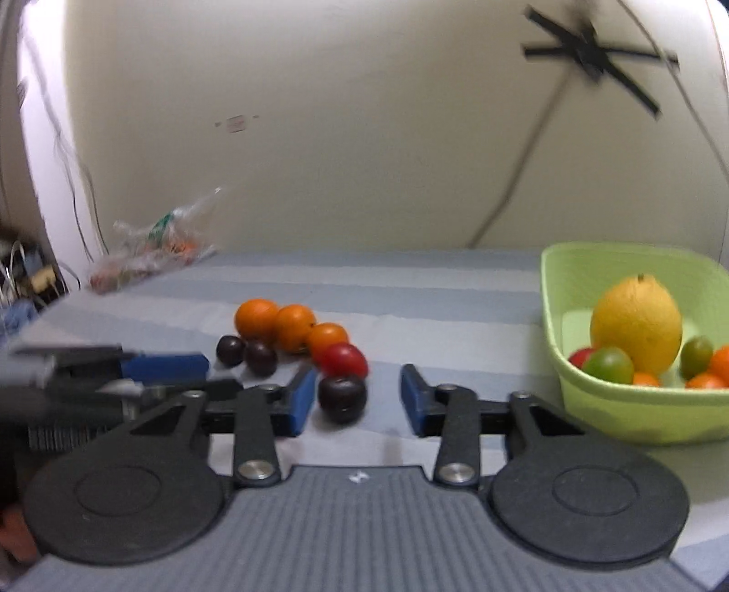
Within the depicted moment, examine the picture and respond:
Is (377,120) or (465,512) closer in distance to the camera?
(465,512)

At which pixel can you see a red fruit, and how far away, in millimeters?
(344, 359), 203 millimeters

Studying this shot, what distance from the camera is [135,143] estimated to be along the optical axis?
54.3cm

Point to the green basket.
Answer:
(638, 418)

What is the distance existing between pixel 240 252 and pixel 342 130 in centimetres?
27.8

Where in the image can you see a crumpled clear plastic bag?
(154, 251)

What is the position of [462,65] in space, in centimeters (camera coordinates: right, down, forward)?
(12.9, -27.1, 32.6)

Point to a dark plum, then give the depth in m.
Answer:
(342, 399), 0.178 m

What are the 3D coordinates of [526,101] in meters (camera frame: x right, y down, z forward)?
(0.206, -0.226, 0.320)

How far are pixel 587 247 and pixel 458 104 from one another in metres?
0.239

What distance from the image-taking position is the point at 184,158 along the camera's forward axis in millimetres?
519

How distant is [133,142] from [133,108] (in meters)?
0.075

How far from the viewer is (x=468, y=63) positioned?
1.061 feet

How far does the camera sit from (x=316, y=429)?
0.602 feet

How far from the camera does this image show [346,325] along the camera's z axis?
289 mm

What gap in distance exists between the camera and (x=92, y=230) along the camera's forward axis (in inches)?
27.68

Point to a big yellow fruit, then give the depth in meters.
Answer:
[638, 318], 0.132 meters

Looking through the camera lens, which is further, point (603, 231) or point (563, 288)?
point (603, 231)

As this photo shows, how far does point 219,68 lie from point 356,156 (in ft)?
0.912

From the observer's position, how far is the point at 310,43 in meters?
0.368

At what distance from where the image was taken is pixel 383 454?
0.528 feet

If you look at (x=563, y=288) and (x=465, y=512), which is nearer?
(x=465, y=512)
